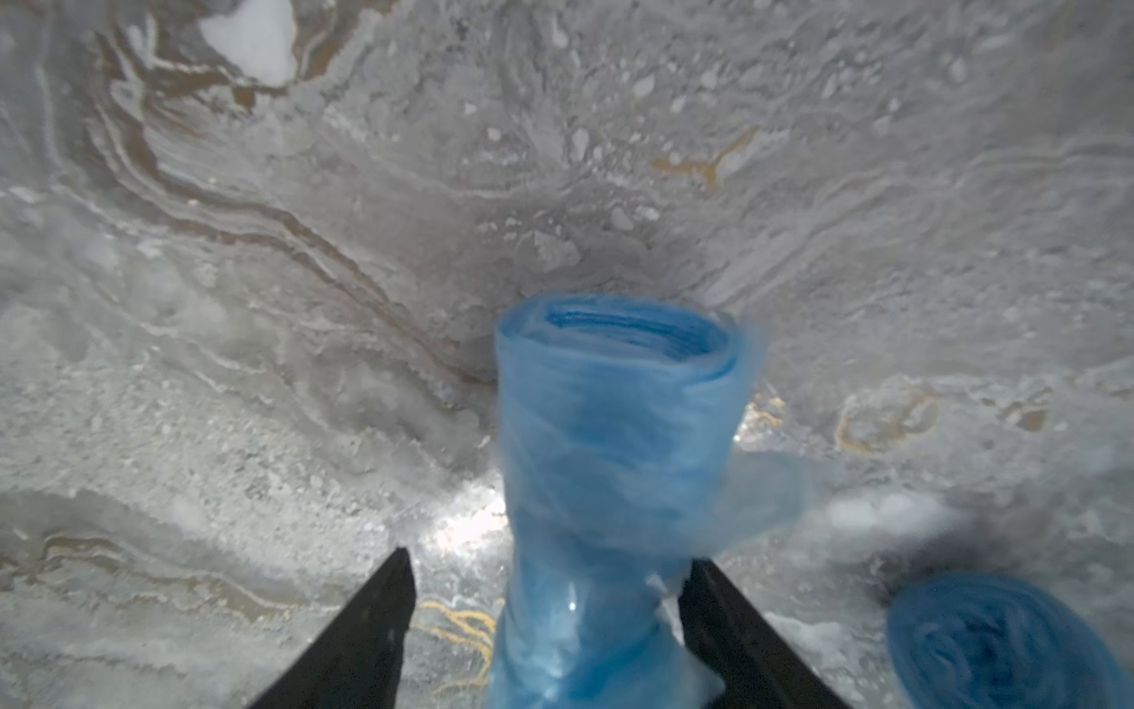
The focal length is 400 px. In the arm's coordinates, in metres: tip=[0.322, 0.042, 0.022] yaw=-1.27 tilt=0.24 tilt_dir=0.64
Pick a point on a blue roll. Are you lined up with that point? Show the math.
Blue roll: at (990, 646)
Where the gripper would land: (551, 573)
Gap right in the picture ≈ 0.095 m
Gap up in the picture ≈ -0.005 m
Picture right, in the arm's axes = (cos(yaw), sin(yaw)) = (cos(-1.27), sin(-1.27)) = (0.296, -0.955)
Picture up, in the arm's axes = (-sin(yaw), cos(yaw)) = (0.955, 0.296)
Move = gap right · picture right + gap up · picture up = 0.095 · (0.296, -0.955) + (-0.005) · (0.955, 0.296) = (0.023, -0.092) m
Target = tip + move = (0.322, 0.042) + (0.023, -0.092) = (0.345, -0.050) m
Distance to move = √(0.023² + (-0.092)²) = 0.095 m
Lined up (within 0.02 m)? 0.095 ≥ 0.02, so no
